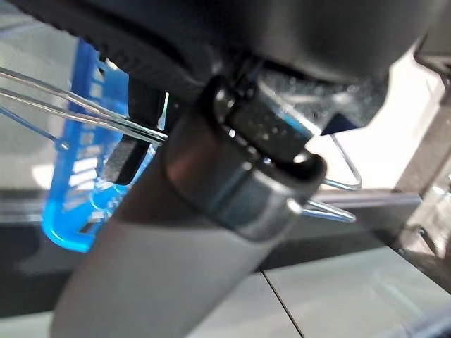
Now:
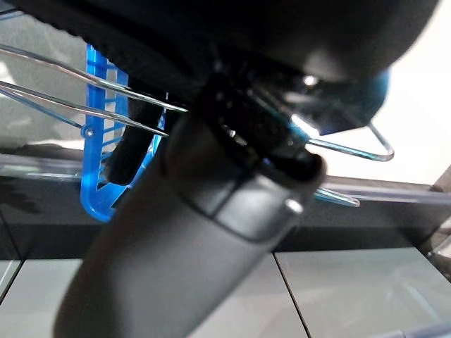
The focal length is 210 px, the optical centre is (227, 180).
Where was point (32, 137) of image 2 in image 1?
out of view
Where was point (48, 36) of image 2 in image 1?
[11, 61]
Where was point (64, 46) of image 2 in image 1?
[29, 71]
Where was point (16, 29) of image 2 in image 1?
out of view
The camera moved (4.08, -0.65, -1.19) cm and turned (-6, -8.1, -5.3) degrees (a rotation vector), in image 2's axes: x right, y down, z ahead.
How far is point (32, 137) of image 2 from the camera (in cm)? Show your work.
Same point in image 1: out of view, so can't triangulate
Estimated depth ≈ 54.7 cm
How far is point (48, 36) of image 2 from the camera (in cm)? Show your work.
Same point in image 1: (11, 61)
Lens distortion: too large to triangulate
Estimated depth ≈ 43.7 cm
